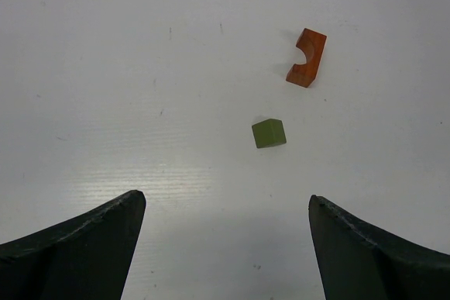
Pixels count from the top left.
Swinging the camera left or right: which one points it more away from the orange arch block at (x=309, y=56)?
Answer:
left
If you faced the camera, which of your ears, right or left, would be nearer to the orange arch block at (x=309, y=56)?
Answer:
left
